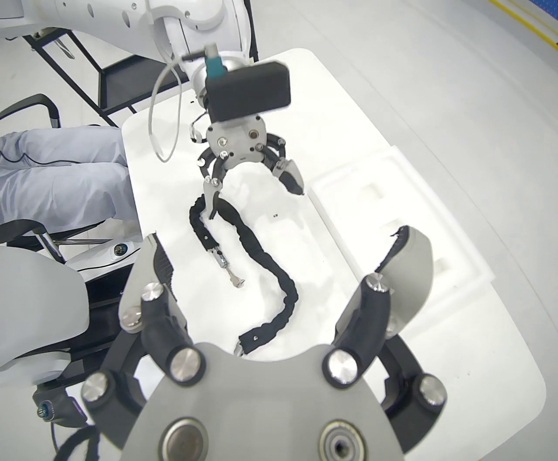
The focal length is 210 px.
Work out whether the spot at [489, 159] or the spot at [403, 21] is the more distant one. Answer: The spot at [403, 21]
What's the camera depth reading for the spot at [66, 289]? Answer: Approximately 38.4 centimeters
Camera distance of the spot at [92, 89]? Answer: Approximately 163.9 centimeters
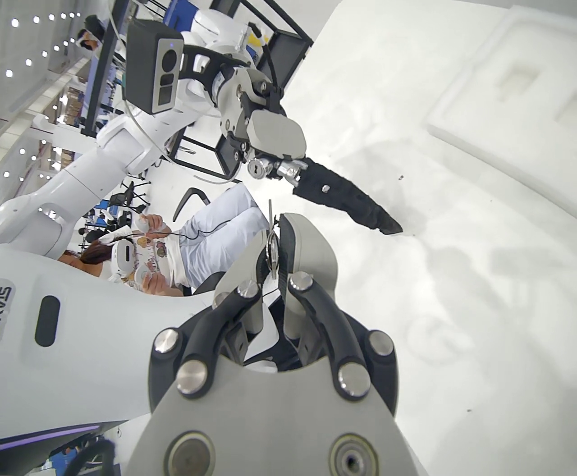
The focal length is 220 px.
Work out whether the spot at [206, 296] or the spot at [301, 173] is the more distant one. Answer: The spot at [206, 296]
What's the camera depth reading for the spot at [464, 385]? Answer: Approximately 27.6 centimeters
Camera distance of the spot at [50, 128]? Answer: Approximately 432.6 centimeters
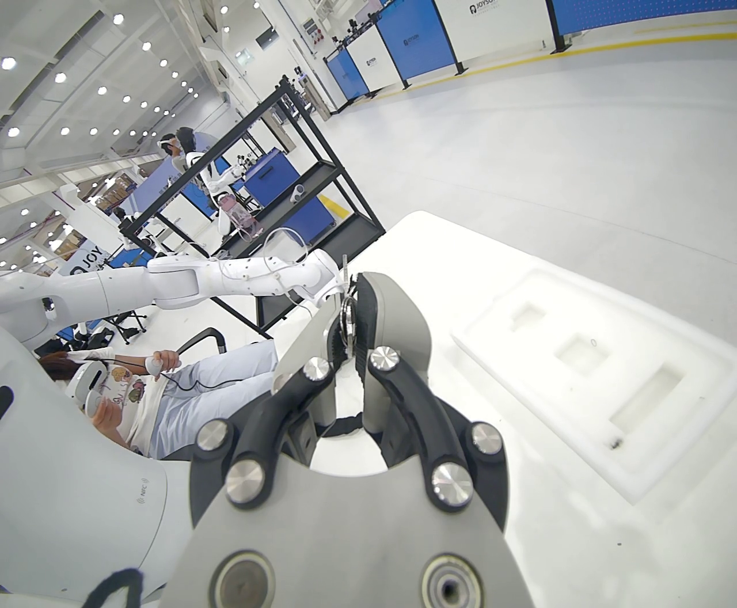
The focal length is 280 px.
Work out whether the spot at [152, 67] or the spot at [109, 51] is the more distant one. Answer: The spot at [152, 67]
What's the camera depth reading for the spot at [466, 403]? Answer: Approximately 42.8 centimeters
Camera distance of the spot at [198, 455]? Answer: Approximately 6.5 centimeters
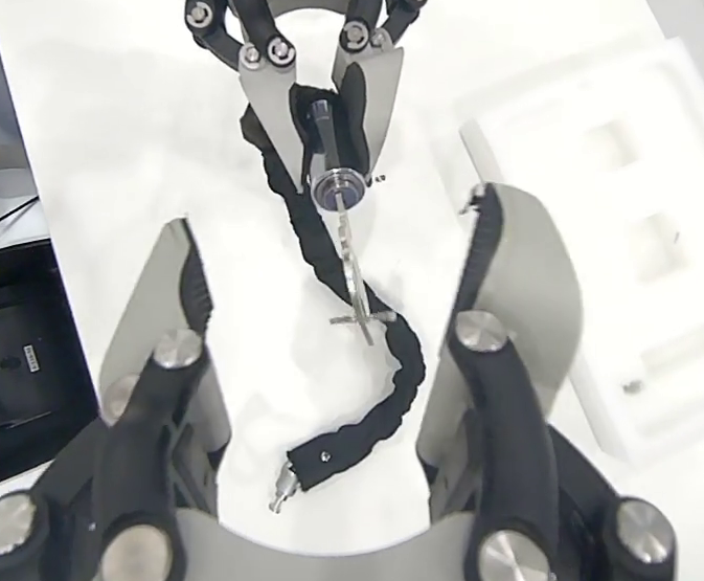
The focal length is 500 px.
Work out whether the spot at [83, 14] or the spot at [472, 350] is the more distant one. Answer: The spot at [83, 14]
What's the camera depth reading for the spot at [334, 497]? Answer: Approximately 43.4 centimeters
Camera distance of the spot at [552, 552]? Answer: Approximately 6.4 centimeters
